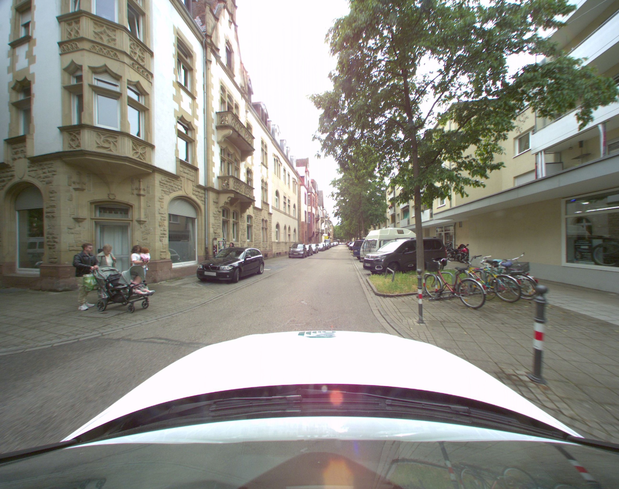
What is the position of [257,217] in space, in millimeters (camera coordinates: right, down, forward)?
(-4868, -2192, 20025)

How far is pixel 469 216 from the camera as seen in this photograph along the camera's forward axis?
1404 centimetres

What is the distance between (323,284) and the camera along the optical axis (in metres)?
9.24

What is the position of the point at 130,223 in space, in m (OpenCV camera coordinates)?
(-7.05, -0.73, 8.93)

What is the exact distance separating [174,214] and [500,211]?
15.5 meters

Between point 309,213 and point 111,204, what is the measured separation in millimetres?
39661

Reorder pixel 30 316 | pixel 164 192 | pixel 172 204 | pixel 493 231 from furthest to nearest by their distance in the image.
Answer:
pixel 493 231
pixel 172 204
pixel 164 192
pixel 30 316

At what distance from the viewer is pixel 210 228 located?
41.4ft

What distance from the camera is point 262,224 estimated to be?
21.7 metres

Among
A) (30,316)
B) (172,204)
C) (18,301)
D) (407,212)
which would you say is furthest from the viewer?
(407,212)

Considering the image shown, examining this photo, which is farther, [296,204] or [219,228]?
[296,204]

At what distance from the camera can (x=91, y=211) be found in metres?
8.23

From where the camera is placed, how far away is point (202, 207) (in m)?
12.3

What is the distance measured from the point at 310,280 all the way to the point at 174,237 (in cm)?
829

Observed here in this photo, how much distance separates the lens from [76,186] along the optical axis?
798cm

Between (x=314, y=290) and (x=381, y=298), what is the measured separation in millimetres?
2258

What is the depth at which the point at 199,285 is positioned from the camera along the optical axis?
29.2ft

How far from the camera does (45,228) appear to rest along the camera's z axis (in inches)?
386

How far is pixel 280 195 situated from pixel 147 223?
18.8 meters

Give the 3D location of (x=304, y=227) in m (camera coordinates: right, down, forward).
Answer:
(-1.80, -2.95, 43.39)

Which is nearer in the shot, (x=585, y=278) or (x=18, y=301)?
(x=18, y=301)

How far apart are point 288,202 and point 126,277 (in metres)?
26.7

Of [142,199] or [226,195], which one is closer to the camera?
[142,199]
